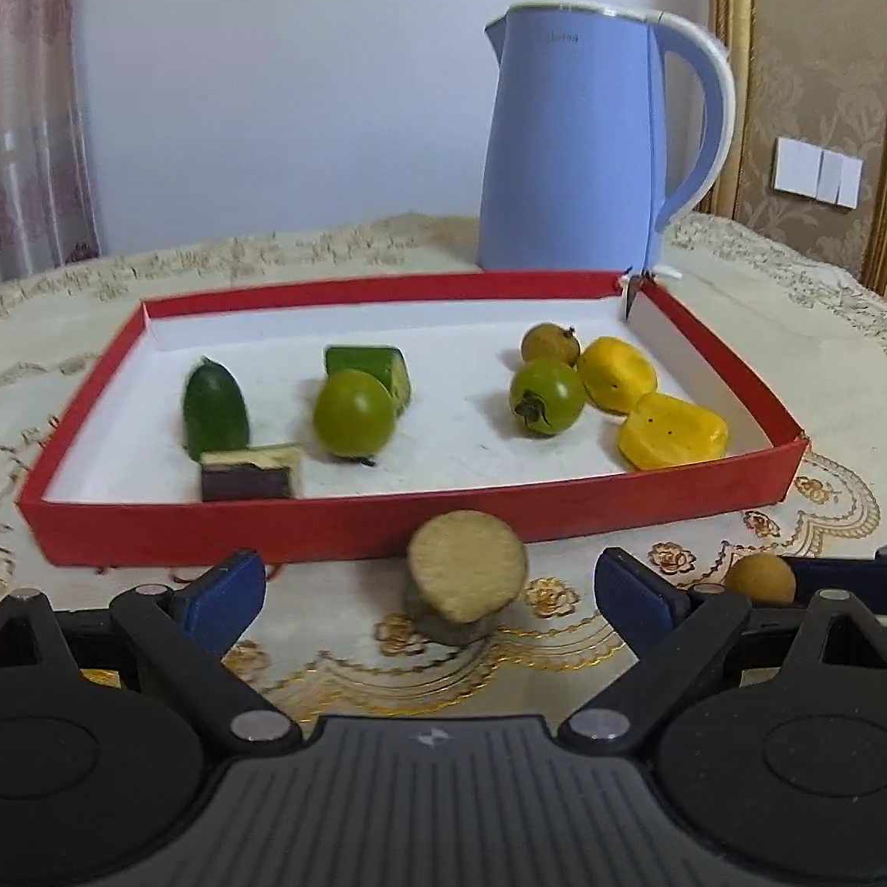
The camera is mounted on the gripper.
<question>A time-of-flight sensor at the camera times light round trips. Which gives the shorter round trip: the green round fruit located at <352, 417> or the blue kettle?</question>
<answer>the green round fruit</answer>
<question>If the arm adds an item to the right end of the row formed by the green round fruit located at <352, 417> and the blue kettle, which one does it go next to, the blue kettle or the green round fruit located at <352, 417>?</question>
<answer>the blue kettle</answer>
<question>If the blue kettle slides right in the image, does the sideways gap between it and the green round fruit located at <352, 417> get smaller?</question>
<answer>no</answer>
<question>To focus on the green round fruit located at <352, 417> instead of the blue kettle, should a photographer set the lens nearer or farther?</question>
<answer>nearer</answer>
